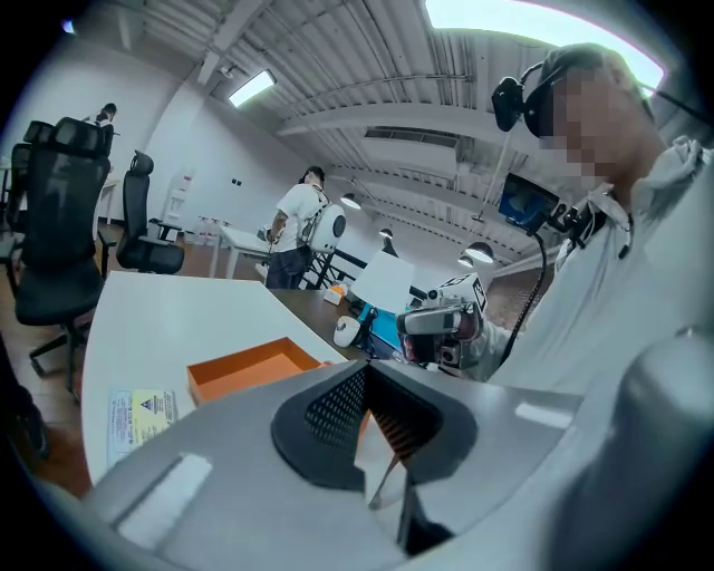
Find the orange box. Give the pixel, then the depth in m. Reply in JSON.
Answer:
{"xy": [248, 366], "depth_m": 0.301}

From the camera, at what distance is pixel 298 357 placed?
37.0 cm

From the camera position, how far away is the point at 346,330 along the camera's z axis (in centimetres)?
55.5

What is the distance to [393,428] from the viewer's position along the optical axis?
8.3cm

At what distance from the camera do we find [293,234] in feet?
4.603

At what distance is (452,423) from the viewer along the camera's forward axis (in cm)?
4.8

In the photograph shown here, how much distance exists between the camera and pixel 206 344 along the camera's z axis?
28.7 centimetres

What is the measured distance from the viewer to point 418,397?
6.6cm

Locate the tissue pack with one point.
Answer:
(137,413)

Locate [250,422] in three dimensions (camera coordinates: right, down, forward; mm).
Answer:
(-41, 52, 45)

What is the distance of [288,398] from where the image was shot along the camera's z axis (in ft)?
0.206

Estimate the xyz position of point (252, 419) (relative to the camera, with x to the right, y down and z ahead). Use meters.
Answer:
(-0.041, 0.052, 0.047)
